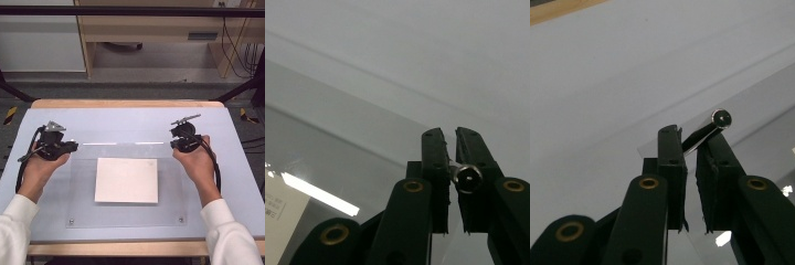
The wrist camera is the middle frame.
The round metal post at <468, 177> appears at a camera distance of 7.6 cm.
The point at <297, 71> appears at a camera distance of 21.7 cm.
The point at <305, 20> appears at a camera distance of 23.7 cm.
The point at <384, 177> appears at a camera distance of 17.8 cm.
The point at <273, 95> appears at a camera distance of 20.9 cm.
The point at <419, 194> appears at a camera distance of 6.9 cm.
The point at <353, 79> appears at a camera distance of 21.0 cm.
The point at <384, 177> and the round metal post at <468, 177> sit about 10.8 cm from each other.
